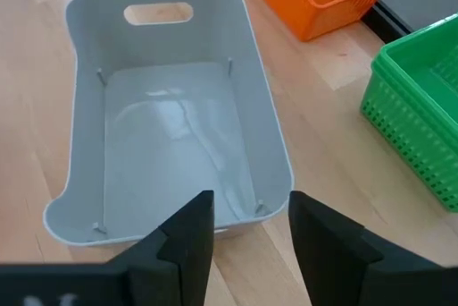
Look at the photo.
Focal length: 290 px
<question>Calculate the end-effector-frame translation, excluding approach, that aligns the gripper with the green basket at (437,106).</question>
<answer>Shift it 0.138 meters right and 0.020 meters up.</answer>
<question>How far in the gripper's pointing direction does the green basket lie beyond the fingertips?</question>
<answer>The green basket: 0.109 meters.</answer>
